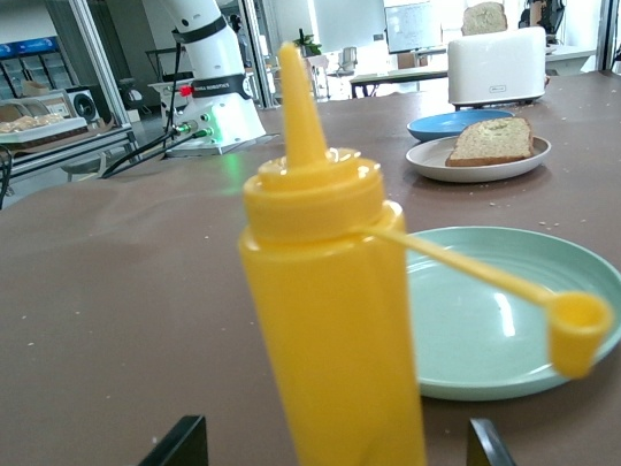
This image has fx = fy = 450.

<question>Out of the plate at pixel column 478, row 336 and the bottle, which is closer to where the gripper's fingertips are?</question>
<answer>the bottle</answer>
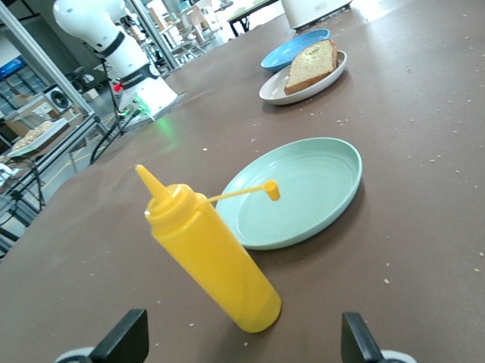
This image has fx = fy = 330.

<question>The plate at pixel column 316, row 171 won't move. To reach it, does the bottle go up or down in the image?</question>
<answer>up</answer>
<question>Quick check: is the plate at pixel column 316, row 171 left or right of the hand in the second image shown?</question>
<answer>right</answer>
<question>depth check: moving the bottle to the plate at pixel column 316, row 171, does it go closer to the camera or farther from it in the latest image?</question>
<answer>farther</answer>
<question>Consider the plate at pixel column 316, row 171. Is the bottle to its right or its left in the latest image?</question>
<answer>left</answer>
